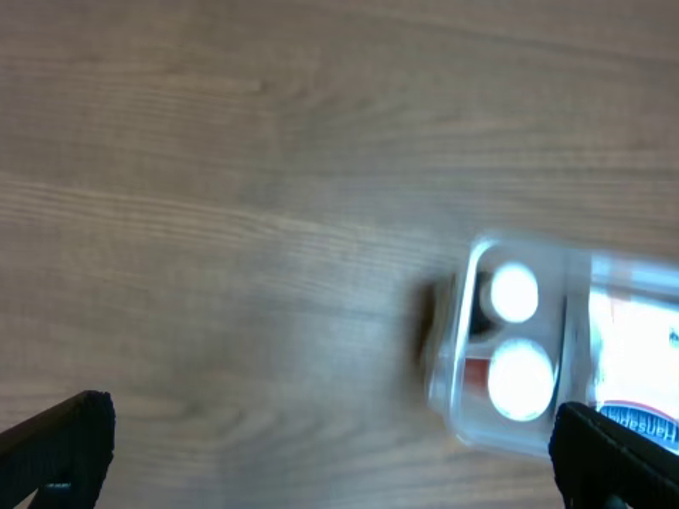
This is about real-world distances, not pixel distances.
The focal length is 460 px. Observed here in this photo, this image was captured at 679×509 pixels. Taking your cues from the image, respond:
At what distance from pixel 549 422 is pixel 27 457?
380 mm

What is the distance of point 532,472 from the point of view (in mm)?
366

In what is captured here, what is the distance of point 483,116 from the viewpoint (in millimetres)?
424

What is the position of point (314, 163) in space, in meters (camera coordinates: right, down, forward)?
(-0.022, -0.079, 0.400)

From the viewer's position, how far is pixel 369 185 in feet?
1.313

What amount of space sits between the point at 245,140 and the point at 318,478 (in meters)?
0.283

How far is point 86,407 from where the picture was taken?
85 mm

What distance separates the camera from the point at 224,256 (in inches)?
14.82

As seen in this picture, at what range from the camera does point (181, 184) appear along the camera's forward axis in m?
0.385

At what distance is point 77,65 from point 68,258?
173 mm

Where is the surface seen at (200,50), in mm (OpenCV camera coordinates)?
(-126, -184, 411)

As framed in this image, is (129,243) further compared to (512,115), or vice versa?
(512,115)

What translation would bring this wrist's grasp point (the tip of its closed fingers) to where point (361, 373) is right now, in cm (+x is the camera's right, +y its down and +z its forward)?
(2.0, 6.2, 27.3)

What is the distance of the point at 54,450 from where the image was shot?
7.5 cm

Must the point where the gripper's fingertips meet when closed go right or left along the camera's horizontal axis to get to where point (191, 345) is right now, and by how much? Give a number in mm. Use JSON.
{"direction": "left", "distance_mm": 114}

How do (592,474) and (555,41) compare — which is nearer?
(592,474)

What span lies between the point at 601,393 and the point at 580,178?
19.3 centimetres

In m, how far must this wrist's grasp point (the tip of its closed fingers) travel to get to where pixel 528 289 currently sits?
0.213

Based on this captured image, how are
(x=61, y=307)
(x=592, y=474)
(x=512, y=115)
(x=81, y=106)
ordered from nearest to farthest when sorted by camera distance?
(x=592, y=474)
(x=61, y=307)
(x=81, y=106)
(x=512, y=115)

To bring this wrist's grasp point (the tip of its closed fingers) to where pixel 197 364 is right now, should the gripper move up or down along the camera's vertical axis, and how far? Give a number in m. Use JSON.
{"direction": "down", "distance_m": 0.052}

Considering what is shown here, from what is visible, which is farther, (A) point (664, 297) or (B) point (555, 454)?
(A) point (664, 297)

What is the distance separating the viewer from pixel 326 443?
0.355 metres

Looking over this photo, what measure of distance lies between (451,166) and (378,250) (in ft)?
0.340

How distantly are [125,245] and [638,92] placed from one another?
1.615ft

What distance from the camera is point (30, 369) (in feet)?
1.135

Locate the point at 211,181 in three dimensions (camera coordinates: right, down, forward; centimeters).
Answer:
(-10.9, -6.2, 38.8)

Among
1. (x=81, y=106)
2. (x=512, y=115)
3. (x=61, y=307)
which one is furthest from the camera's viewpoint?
(x=512, y=115)
